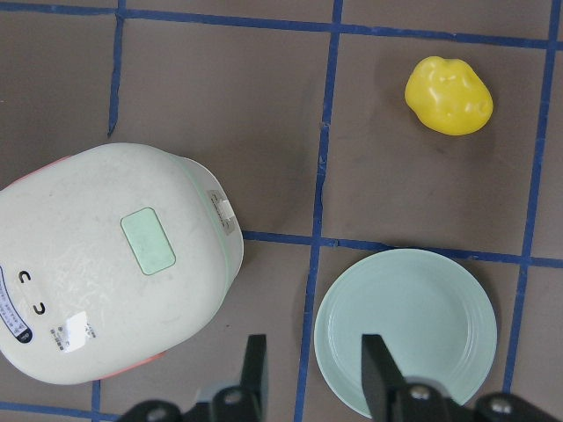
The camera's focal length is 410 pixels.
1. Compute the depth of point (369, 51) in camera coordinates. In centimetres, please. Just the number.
45.4
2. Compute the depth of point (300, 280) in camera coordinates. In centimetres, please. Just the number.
47.7
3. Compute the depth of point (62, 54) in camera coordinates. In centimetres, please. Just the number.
46.7
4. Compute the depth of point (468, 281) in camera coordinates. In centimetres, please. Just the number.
45.1
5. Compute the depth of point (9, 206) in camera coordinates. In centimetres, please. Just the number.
29.3
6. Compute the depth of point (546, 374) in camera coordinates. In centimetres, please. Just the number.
47.3
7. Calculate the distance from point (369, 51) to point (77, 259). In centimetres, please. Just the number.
36.0
